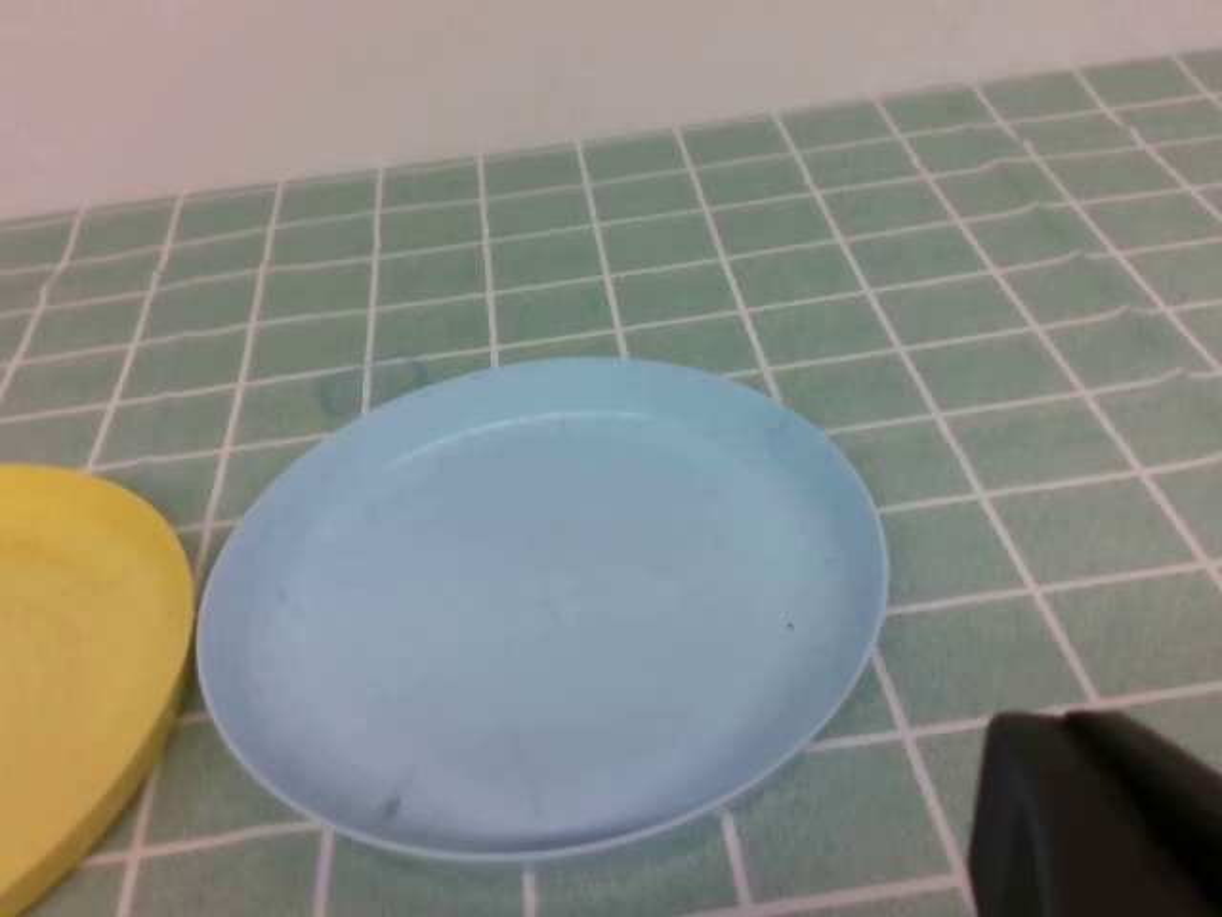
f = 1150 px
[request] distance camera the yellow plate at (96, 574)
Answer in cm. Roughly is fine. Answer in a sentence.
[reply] The distance from the camera to the yellow plate at (96, 574) is 36 cm.
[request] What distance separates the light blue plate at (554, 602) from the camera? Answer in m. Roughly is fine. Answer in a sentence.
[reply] In this image, the depth of the light blue plate at (554, 602) is roughly 0.33 m.
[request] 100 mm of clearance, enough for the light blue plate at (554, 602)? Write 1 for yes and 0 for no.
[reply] 0
